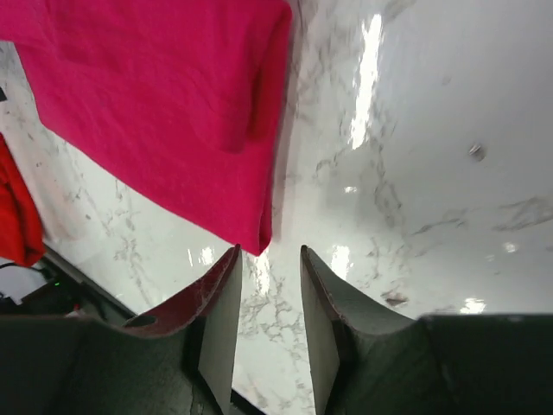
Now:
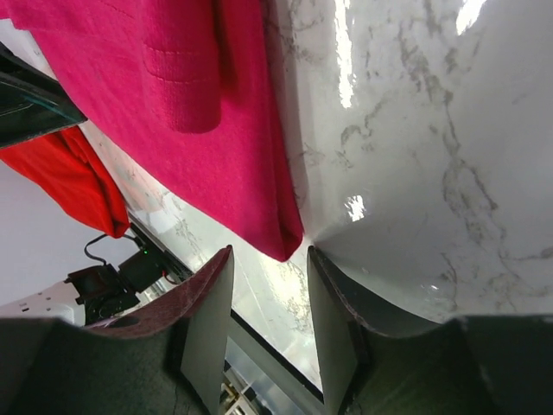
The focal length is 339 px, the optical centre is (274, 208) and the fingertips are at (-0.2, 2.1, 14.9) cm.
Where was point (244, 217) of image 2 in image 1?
[234, 221]
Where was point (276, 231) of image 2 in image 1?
[257, 233]
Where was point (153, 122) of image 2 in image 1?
[155, 145]
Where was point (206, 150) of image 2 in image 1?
[208, 170]
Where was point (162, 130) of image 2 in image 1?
[164, 152]
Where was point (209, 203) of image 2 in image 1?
[198, 212]
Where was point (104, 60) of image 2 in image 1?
[121, 93]
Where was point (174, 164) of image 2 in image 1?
[168, 180]
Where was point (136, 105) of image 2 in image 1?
[140, 132]
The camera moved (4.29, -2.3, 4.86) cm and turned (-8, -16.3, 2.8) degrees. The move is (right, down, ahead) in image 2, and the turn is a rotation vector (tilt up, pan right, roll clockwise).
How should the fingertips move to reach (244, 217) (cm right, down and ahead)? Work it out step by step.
In image 1: (234, 221)
Lens distortion: small
Corrected for the turn = (234, 221) rotated by (8, 16.3, -2.8) degrees = (331, 173)
Parallax in x = 331 - 244 = 87 px
Pixels from centre = 331 - 274 = 57 px
Depth = (focal length * move right - pixels from centre * move ahead) / parallax = (339 * 4.29 - 57 * 4.86) / 87 = (1454.31 - 277.02) / 87 = 1177.29 / 87 = 13.5 cm
Right of the camera = (x - centre x) * depth / focal length = (244 - 274) * 13.5 / 339 = -1.2 cm
Down from the camera = (y - centre y) * depth / focal length = (217 - 208) * 13.5 / 339 = 0.4 cm
Offset = (right, down, depth) - fingertips = (-1.2, 0.4, 13.5) - (-0.2, 2.1, 14.9) = (-1.0, -1.7, -1.4) cm
Between the fingers? no
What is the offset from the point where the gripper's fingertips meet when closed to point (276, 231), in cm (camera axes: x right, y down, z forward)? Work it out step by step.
In image 1: (257, 233)
Lens distortion: small
Corrected for the turn = (257, 233) rotated by (8, 16.3, -2.8) degrees = (355, 184)
Parallax in x = 355 - 276 = 79 px
Pixels from centre = 355 - 274 = 81 px
Depth = (focal length * move right - pixels from centre * move ahead) / parallax = (339 * 4.29 - 81 * 4.86) / 79 = (1454.31 - 393.66) / 79 = 1060.65 / 79 = 13.4 cm
Right of the camera = (x - centre x) * depth / focal length = (276 - 274) * 13.4 / 339 = 0.1 cm
Down from the camera = (y - centre y) * depth / focal length = (231 - 208) * 13.4 / 339 = 0.9 cm
Offset = (right, down, depth) - fingertips = (0.1, 0.9, 13.4) - (-0.2, 2.1, 14.9) = (0.3, -1.2, -1.5) cm
Between the fingers? no
